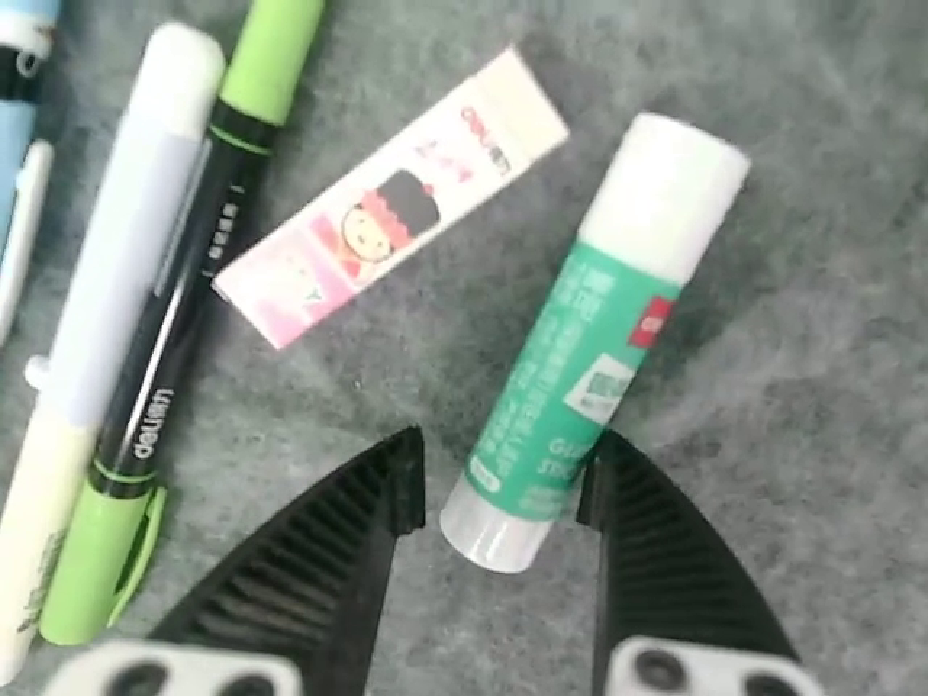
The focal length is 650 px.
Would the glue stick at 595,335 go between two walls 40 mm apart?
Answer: yes
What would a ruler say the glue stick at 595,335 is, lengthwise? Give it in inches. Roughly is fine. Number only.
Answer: 3
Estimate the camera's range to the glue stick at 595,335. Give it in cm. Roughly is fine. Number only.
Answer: 11
